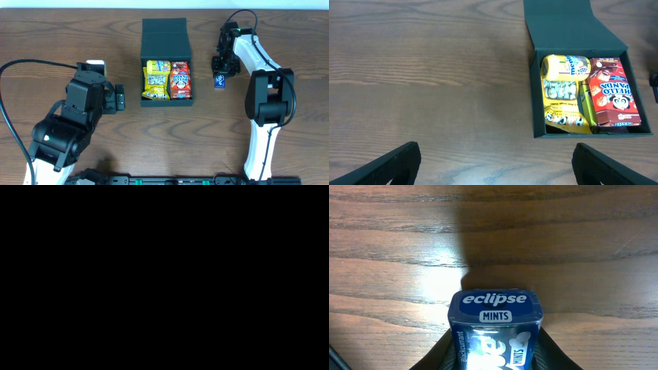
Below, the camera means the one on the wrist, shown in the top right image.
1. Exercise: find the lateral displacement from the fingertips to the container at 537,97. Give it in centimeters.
Right by 9.0 centimeters
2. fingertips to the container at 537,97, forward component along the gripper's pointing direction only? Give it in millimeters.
Approximately 244 millimeters
